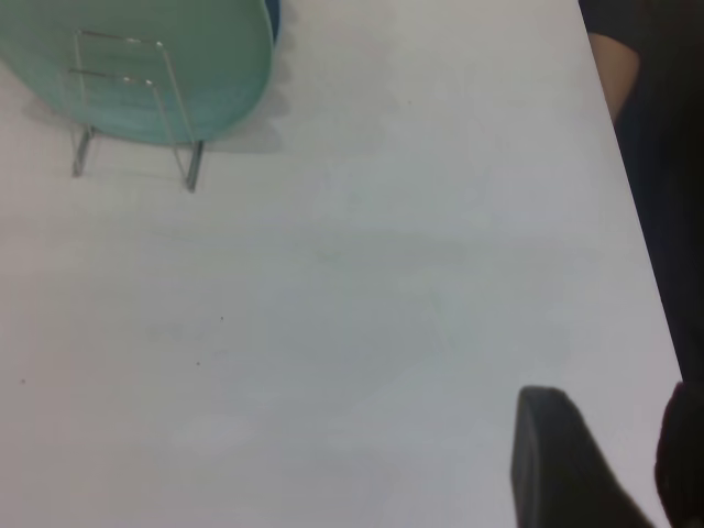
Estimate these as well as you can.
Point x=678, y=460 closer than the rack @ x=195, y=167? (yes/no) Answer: Yes.
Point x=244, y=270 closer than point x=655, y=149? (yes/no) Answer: Yes.
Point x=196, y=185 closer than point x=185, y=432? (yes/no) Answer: No.
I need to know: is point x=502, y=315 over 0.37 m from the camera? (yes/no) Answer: Yes.
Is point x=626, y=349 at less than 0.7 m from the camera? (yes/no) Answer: Yes.
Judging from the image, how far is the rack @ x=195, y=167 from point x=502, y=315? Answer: 0.258 m.
